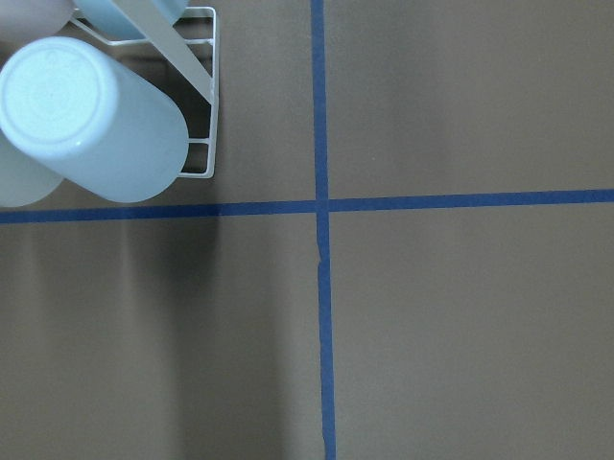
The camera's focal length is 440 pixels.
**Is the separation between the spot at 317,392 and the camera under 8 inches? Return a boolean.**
false

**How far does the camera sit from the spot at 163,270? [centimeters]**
35.2 centimeters

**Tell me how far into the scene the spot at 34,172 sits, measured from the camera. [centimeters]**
25.6 centimeters

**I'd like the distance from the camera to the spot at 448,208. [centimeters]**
34.1 centimeters

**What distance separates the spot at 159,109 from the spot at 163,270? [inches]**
6.1 inches

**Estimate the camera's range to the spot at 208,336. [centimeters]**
34.9 centimeters

